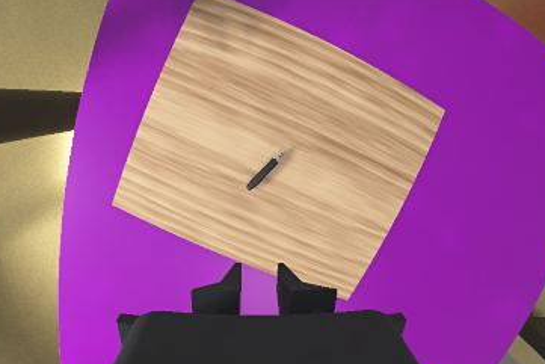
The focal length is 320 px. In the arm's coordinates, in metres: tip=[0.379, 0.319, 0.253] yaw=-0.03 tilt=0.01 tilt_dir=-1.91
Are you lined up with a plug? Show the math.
Plug: at (264, 171)
Spot straight below the gripper: (254, 187)
Gap right in the image ≈ 0.010 m
Gap up in the image ≈ 0.017 m
Image right, in the arm's axes = (cos(yaw), sin(yaw)) = (cos(-0.03), sin(-0.03)) = (1.000, -0.030)
Image up, in the arm's axes = (-sin(yaw), cos(yaw)) = (0.030, 1.000)
Move = gap right × image right + gap up × image up = 0.010 × (1.000, -0.030) + 0.017 × (0.030, 1.000) = (0.011, 0.017) m
Goal = tip + move = (0.379, 0.319) + (0.011, 0.017) = (0.390, 0.336) m
Length of the move = √(0.011² + 0.017²) = 0.02025 m
Lined up (within 0.02 m)? 0.02025 ≥ 0.02, so no
